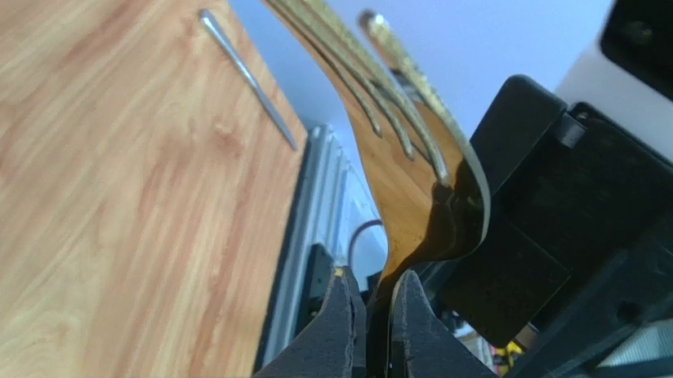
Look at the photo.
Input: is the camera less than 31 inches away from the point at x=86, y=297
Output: Yes.
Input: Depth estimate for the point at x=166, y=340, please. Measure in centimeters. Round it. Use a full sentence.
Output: The point at x=166, y=340 has a depth from the camera of 37 centimeters.
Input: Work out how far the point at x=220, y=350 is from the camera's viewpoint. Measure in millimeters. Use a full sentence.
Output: From where the picture was taken, the point at x=220, y=350 is about 416 millimeters away.
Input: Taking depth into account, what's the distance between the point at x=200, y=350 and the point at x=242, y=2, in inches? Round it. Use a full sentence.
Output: The segment joining the point at x=200, y=350 and the point at x=242, y=2 has a length of 15 inches.
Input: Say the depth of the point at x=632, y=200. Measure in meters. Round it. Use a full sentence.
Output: In this image, the depth of the point at x=632, y=200 is roughly 0.17 meters.
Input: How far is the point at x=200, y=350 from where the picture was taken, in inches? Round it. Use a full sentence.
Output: The estimated depth of the point at x=200, y=350 from the camera is 16 inches.
